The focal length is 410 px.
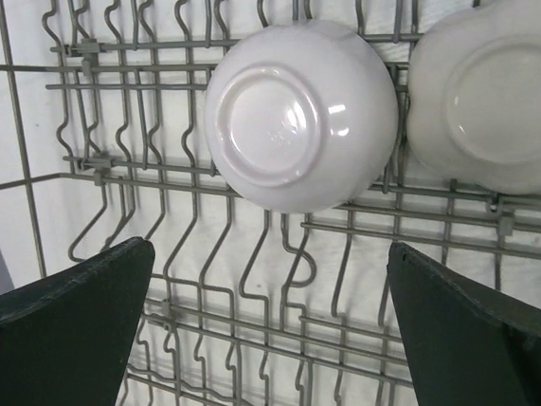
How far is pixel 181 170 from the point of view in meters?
0.295

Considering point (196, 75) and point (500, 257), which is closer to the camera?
point (500, 257)

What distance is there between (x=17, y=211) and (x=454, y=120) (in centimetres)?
39.1

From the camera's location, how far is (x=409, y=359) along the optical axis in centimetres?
12.2

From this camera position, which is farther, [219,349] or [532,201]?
[219,349]

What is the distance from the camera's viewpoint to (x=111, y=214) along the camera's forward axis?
34.1cm

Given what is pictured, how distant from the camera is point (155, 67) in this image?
28.3cm

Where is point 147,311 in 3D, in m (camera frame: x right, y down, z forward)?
(-0.105, 0.093, 0.353)

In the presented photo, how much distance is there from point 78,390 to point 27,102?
31.9 centimetres

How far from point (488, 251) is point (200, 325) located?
0.221 m

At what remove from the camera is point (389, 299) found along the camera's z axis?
265mm

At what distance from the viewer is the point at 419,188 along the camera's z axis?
0.780 feet

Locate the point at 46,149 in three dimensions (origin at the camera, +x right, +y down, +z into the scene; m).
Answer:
(-0.190, -0.046, 0.352)

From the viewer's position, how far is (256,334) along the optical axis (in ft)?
1.035

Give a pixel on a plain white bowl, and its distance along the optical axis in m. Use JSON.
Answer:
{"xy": [299, 115], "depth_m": 0.191}

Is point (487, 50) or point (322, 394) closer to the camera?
point (487, 50)

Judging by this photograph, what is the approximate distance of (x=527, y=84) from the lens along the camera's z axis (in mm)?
161

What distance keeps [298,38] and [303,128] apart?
43 mm

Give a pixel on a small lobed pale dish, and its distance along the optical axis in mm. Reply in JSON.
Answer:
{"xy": [522, 85], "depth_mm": 161}
